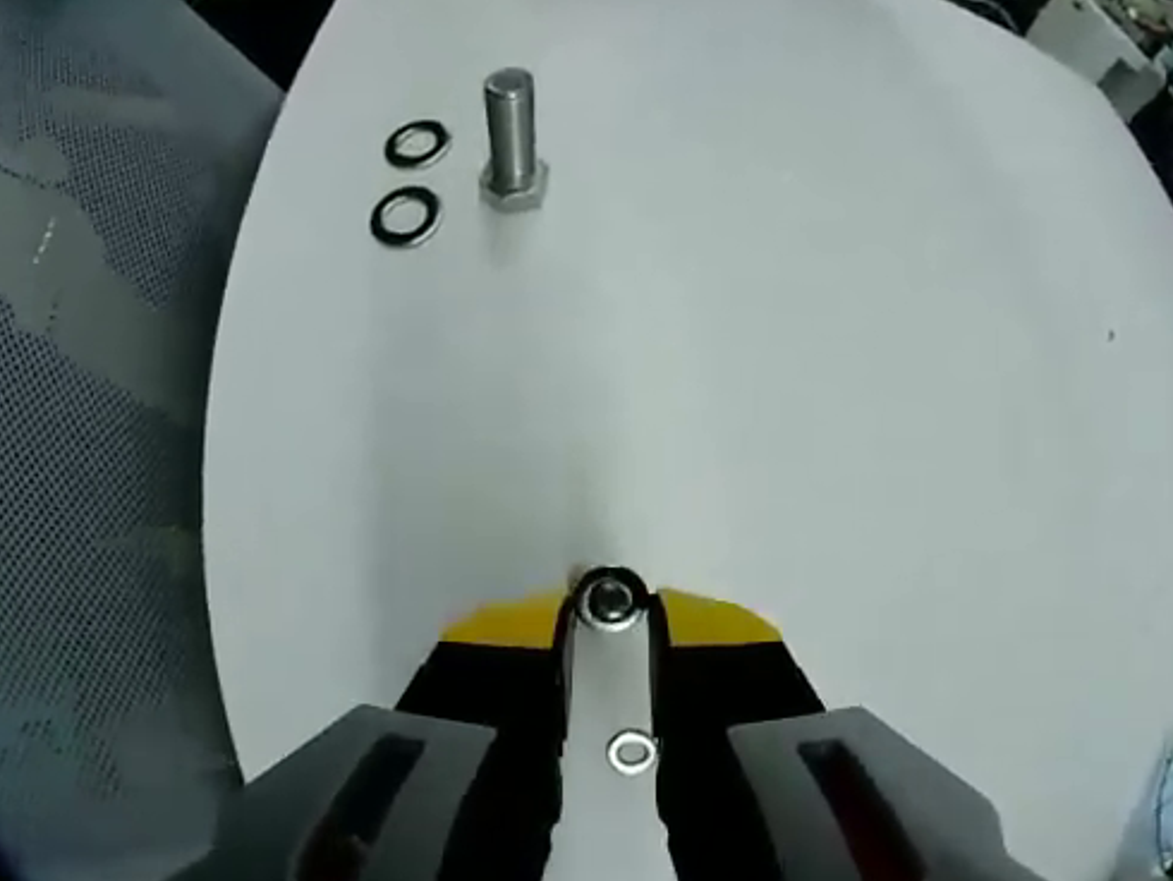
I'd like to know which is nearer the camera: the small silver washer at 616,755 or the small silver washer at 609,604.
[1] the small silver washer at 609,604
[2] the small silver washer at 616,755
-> 1
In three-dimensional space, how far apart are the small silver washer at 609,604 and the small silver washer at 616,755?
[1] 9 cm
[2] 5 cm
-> 1
